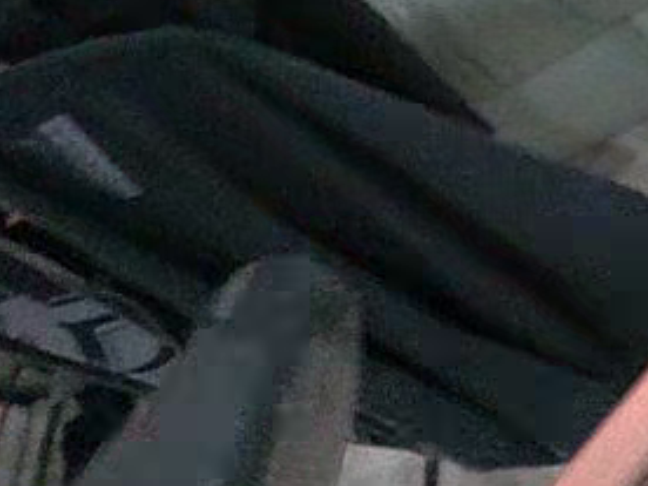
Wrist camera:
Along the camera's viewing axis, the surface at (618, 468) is eight centimetres out.
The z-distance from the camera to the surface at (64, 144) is fifty-two centimetres.
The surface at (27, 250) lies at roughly fifty-eight centimetres from the camera.
